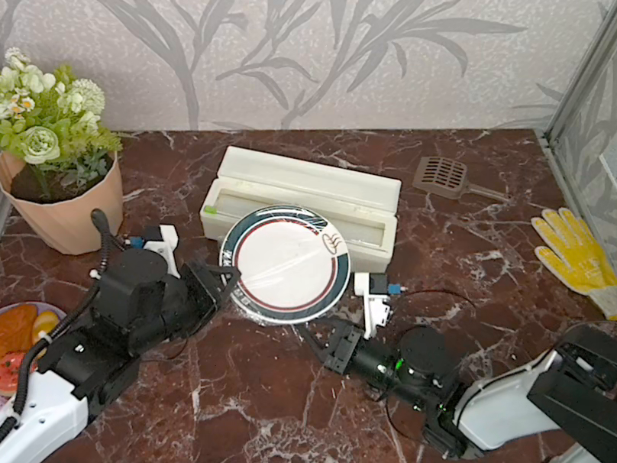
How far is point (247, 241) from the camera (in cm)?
81.0
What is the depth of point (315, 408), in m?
0.864
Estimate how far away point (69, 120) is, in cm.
85.6
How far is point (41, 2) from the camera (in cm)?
102.8
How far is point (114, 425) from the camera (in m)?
0.846
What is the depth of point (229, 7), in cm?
104.4
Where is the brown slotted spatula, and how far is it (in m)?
(444, 176), 1.127 m
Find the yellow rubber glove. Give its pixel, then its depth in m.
(570, 263), 1.016 m
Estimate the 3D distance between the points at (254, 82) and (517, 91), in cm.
56.2
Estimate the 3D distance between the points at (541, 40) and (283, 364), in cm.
79.0
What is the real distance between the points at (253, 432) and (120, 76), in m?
0.728
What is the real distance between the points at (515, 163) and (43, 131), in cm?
92.8
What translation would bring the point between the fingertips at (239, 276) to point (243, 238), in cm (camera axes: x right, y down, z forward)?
0.5, -4.8, 3.3
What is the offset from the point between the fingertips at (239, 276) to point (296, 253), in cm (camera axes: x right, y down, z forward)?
8.0, -2.9, 2.0
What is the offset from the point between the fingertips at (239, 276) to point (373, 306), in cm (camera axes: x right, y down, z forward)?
18.4, 4.1, -0.5
